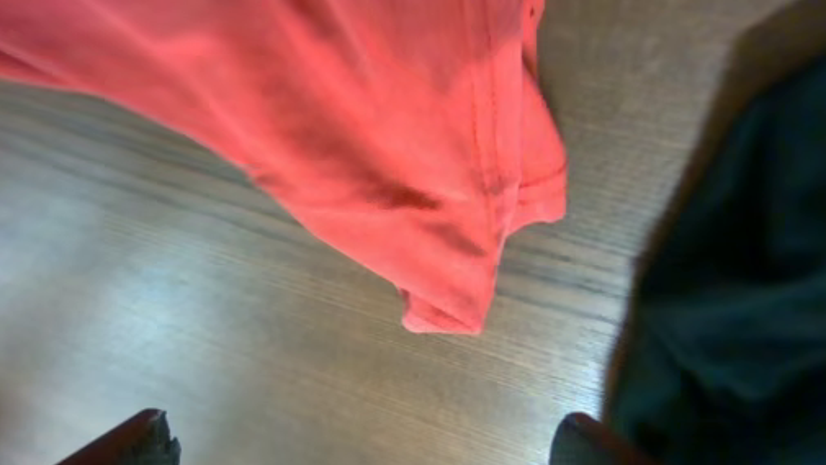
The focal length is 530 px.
Q1. Against the black garment at (x=753, y=392), is the red fabric at (x=336, y=63) positioned right or left in this shot?
A1. left

Q2. Which vertical image direction gets the gripper out of the way of the red fabric at (x=336, y=63)?
A2. down

Q3. In the image, is the black garment at (x=753, y=392) down or up with respect to the red fabric at (x=336, y=63)?
A3. down

